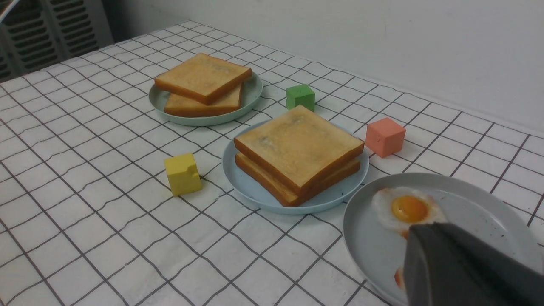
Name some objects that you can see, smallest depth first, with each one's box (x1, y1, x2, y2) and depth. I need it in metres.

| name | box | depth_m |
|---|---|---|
| light gray plate | [343, 173, 542, 306] | 0.396 |
| fried egg | [371, 187, 448, 238] | 0.431 |
| toasted bread slice | [235, 153, 360, 207] | 0.440 |
| yellow cube | [164, 153, 202, 196] | 0.455 |
| toasted bread slice | [234, 105, 364, 196] | 0.469 |
| light gray plate | [222, 120, 369, 215] | 0.471 |
| pink cube | [366, 118, 406, 158] | 0.501 |
| green cube | [286, 85, 315, 112] | 0.589 |
| toasted bread slice | [164, 84, 243, 117] | 0.599 |
| toasted bread slice | [155, 53, 252, 105] | 0.633 |
| light gray plate | [148, 73, 263, 126] | 0.664 |

